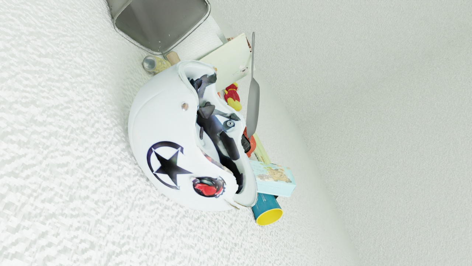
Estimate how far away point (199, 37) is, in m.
0.907
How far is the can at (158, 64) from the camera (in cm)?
80.9
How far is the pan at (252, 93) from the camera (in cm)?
106.5
